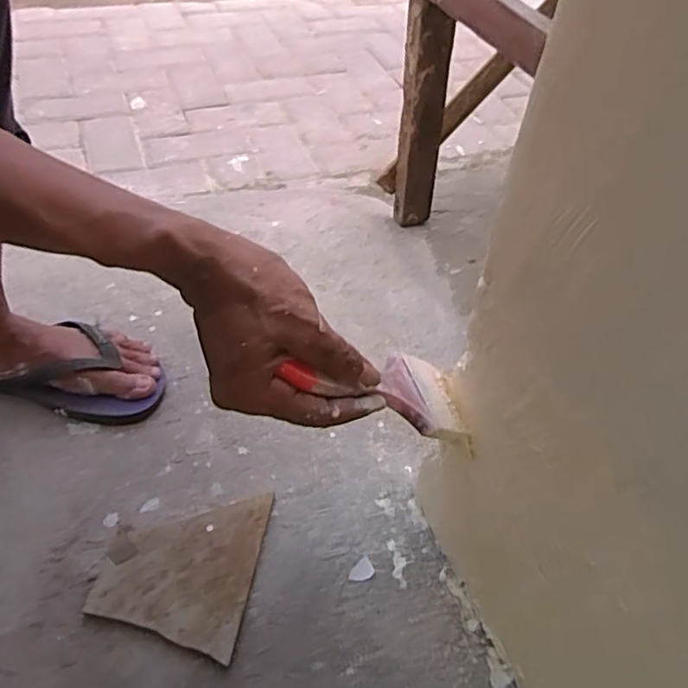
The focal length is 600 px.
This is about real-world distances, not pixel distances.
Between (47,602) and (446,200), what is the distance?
34.13 inches

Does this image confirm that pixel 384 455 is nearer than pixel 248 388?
No

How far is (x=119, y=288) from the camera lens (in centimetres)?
77.3

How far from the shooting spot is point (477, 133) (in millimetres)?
1267

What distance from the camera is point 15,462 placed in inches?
23.09

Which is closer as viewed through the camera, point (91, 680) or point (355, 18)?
point (91, 680)

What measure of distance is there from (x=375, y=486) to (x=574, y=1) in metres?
0.442

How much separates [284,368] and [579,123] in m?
0.187

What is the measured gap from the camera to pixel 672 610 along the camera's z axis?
27.2cm

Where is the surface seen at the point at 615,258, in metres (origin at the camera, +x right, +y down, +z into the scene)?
(0.118, -0.037, 0.260)

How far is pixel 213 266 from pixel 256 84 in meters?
1.198

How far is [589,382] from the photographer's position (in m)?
0.290

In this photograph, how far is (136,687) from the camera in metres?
0.451

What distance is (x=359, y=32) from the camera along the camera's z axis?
61.02 inches

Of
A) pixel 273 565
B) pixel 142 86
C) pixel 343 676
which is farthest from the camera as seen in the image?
pixel 142 86

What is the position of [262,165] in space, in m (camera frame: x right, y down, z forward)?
(-0.157, -0.344, 1.149)

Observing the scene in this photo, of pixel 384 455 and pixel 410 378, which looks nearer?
pixel 410 378

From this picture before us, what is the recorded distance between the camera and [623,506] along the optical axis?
11.23 inches

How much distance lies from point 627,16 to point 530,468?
0.238m

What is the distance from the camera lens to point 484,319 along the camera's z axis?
1.209 ft

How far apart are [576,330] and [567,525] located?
0.388ft

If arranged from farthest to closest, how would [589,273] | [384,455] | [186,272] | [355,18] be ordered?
[355,18]
[384,455]
[186,272]
[589,273]

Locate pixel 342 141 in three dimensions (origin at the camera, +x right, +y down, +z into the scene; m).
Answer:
(-0.003, -0.422, 1.240)
